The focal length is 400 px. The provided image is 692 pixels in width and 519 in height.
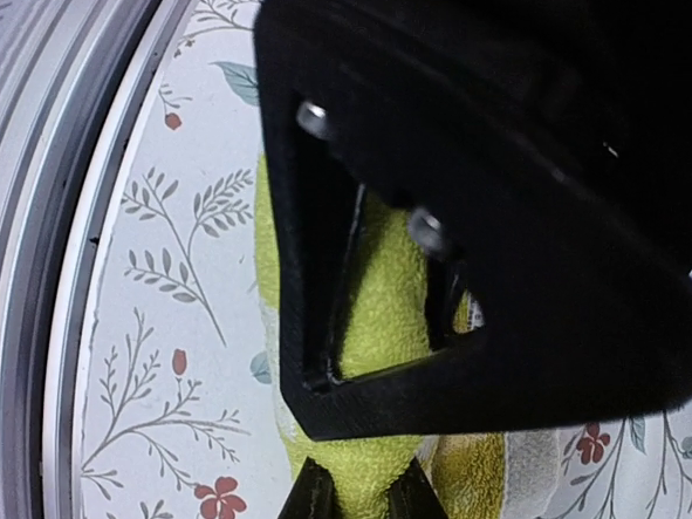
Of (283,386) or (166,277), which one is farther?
(166,277)

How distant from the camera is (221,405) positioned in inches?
4.65

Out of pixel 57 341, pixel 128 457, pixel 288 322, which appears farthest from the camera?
pixel 57 341

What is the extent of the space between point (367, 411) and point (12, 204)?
172mm

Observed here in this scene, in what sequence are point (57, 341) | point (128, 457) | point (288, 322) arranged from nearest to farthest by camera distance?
point (288, 322) → point (128, 457) → point (57, 341)

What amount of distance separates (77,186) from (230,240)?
0.086 metres

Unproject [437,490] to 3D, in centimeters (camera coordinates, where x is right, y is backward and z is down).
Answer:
(2.5, -9.6, 6.4)

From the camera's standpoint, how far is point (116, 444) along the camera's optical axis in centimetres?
11.5

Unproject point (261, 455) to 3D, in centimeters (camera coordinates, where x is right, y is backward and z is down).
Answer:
(-2.7, -11.5, 6.2)

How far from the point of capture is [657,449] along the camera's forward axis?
0.112m

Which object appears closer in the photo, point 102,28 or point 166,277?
point 166,277

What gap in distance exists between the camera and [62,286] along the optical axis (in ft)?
0.460

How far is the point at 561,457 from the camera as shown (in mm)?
113

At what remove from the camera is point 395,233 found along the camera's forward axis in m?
0.080

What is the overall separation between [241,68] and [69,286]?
114 mm

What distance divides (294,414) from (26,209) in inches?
5.67

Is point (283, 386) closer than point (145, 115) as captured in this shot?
Yes

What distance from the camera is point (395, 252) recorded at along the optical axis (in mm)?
79

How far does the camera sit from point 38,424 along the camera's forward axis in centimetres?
12.9

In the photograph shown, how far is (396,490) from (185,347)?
0.269ft

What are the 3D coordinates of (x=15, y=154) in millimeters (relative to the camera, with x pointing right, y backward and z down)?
(-151, -135, -48)

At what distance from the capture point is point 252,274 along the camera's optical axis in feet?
0.411

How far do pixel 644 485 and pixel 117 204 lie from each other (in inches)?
9.12
